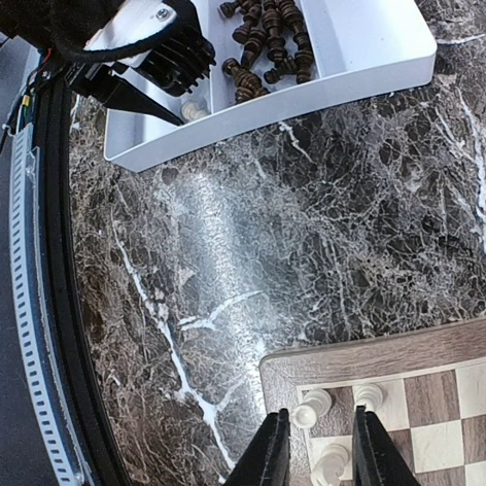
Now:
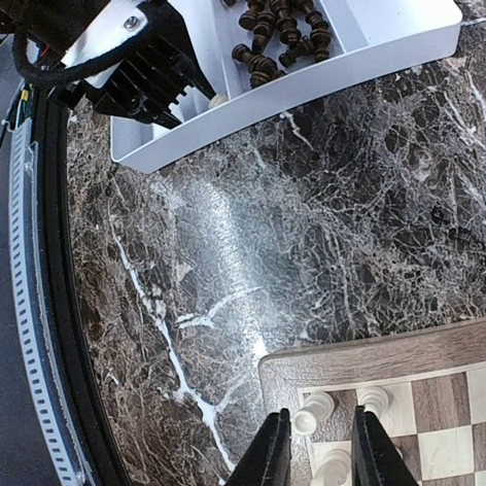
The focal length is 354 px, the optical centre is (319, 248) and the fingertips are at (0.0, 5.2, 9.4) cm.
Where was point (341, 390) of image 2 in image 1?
[338, 387]
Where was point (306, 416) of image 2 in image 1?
[306, 410]
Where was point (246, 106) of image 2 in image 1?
[244, 115]
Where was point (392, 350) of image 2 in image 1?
[386, 349]
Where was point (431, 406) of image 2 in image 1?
[423, 401]
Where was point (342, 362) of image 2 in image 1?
[339, 361]
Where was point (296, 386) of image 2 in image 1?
[295, 384]
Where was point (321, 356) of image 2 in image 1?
[319, 355]
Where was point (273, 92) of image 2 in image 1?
[270, 103]
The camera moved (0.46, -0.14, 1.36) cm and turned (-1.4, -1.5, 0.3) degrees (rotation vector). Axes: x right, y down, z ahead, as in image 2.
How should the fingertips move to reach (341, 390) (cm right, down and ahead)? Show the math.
Match in image 1: (338, 387)
Lens distortion: small
Without the rotation = (338, 387) rotated by (1.4, 1.5, -0.3) degrees = (348, 377)
Parallax in y = 377 - 390 = -13 px
Pixels from centre = 377 - 248 = 129 px
Depth = (focal length * move down - pixels from centre * move ahead) / parallax = (354 * (-0.14) - 129 * 1.36) / (-13) = (-49.56 - 175.44) / (-13) = -225 / (-13) = 17.3 cm
Right of the camera ≈ 1.1 cm
Down from the camera ≈ 7.4 cm
From the fingertips = (right, down, depth) - fingertips = (1.1, 7.4, 17.3) - (0.0, 5.2, 9.4) = (1.1, 2.2, 7.9) cm
Would closing now pinch that exact spot? no
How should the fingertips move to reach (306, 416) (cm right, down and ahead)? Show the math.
Match in image 1: (306, 410)
Lens distortion: significant, but it mostly cancels in the depth
Without the rotation = (306, 410) rotated by (1.4, 1.5, -0.3) degrees = (316, 400)
Parallax in y = 400 - 416 = -16 px
Pixels from centre = 400 - 248 = 152 px
Depth = (focal length * move down - pixels from centre * move ahead) / parallax = (354 * (-0.14) - 152 * 1.36) / (-16) = (-49.56 - 206.72) / (-16) = -256.28 / (-16) = 16.0 cm
Right of the camera ≈ -0.7 cm
Down from the camera ≈ 8.2 cm
From the fingertips = (right, down, depth) - fingertips = (-0.7, 8.2, 16.0) - (0.0, 5.2, 9.4) = (-0.7, 3.0, 6.6) cm
Would closing now pinch that exact spot? no
